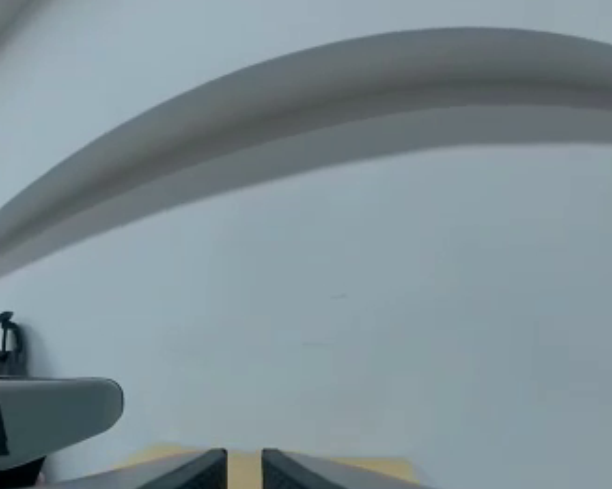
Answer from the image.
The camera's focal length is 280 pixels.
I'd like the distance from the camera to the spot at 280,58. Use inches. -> About 20.0 in.
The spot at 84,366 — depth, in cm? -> About 60.7 cm.
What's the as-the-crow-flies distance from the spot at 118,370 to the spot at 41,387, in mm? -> About 711 mm.
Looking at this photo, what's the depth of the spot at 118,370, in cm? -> About 58.6 cm.
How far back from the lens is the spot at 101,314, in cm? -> About 63.4 cm.
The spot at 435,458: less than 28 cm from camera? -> Nope.
